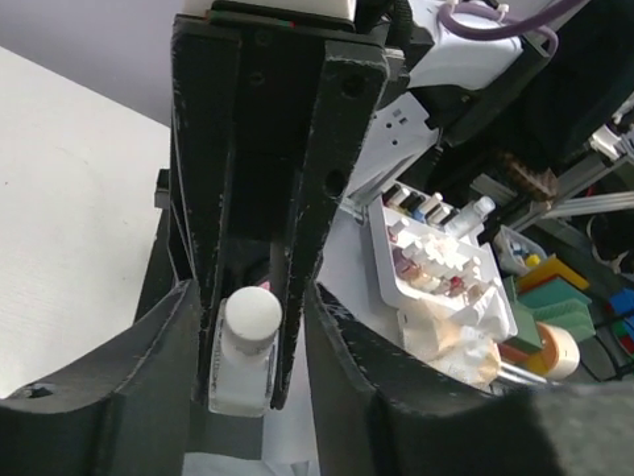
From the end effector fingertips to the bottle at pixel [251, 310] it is 0.3 inches.
